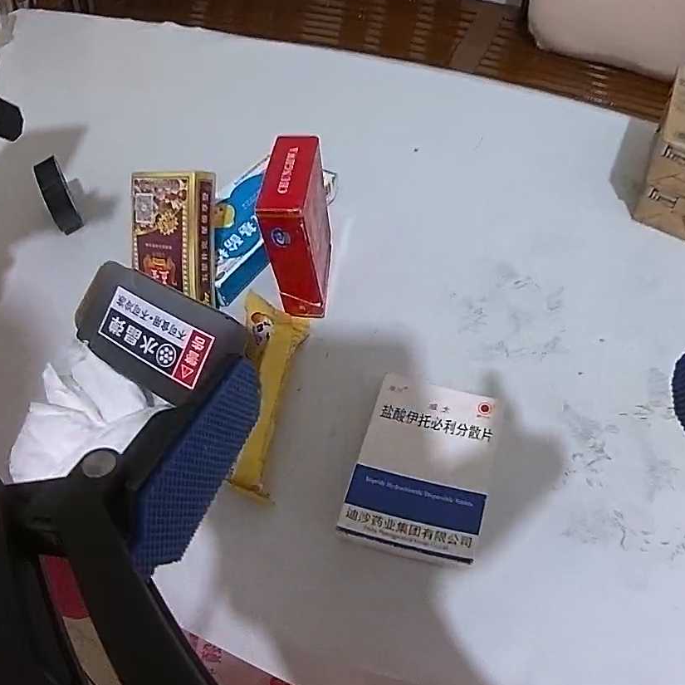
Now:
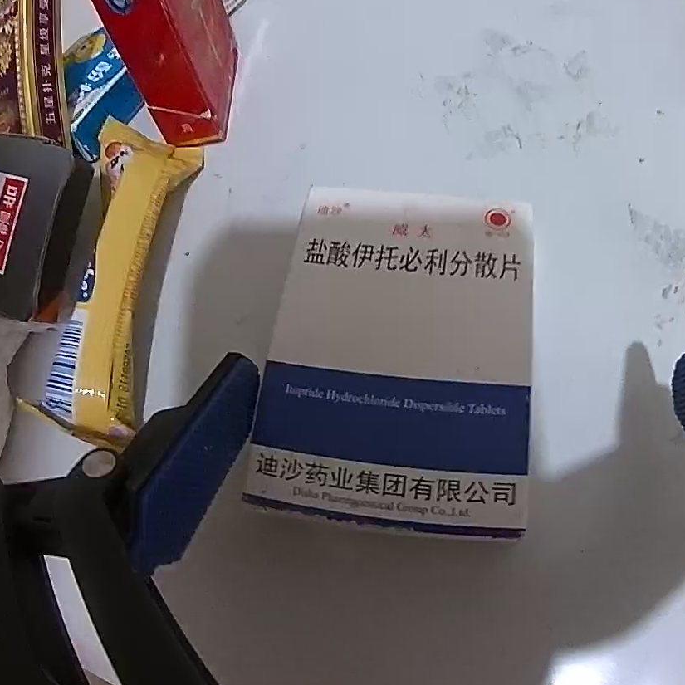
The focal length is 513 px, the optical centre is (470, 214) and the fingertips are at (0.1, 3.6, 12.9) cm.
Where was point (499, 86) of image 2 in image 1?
[501, 311]
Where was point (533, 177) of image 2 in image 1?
[511, 378]
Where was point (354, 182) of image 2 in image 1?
[408, 369]
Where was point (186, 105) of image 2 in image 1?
[307, 297]
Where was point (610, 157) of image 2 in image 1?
[561, 369]
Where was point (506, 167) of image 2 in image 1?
[496, 369]
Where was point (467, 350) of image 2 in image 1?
[458, 473]
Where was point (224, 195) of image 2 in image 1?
[324, 355]
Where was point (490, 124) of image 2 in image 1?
[491, 338]
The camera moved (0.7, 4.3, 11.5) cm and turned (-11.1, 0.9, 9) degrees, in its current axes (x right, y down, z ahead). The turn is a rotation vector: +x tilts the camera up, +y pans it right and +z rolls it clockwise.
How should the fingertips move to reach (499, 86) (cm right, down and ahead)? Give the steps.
Match in image 1: (501, 311)
Lens distortion: small
Without the rotation = (501, 311) rotated by (11.1, -0.9, -9) degrees = (499, 206)
Disparity in y = 206 − 86 = 120 px
Pixels from centre = 206 − 214 = -8 px
Depth = (focal length × move down − pixels from centre × move ahead) / disparity = (513 × 4.3 − (-8) × 11.5) / 120 = (2205.9 − (-92)) / 120 = 2297.9 / 120 = 19.1 cm
Right of the camera = (x − centre x) × depth / focal length = (499 − 470) × 19.1 / 513 = 1.1 cm
Down from the camera = (y − centre y) × depth / focal length = (86 − 214) × 19.1 / 513 = -4.8 cm
Offset = (right, down, depth) − fingertips = (1.1, -4.8, 19.1) − (0.1, 3.6, 12.9) = (1.0, -8.4, 6.2) cm
Between the fingers? no
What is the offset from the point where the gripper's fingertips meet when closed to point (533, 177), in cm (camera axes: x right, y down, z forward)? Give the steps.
Match in image 1: (511, 378)
Lens distortion: too large to triangulate
Depth by eye ≈ 16.3 cm
Right of the camera = (x − centre x) × depth / focal length = (533 − 470) × 16.3 / 513 = 2.0 cm
Down from the camera = (y − centre y) × depth / focal length = (177 − 214) × 16.3 / 513 = -1.2 cm
Offset = (right, down, depth) − fingertips = (2.0, -1.2, 16.3) − (0.1, 3.6, 12.9) = (1.9, -4.8, 3.4) cm
Between the fingers? no
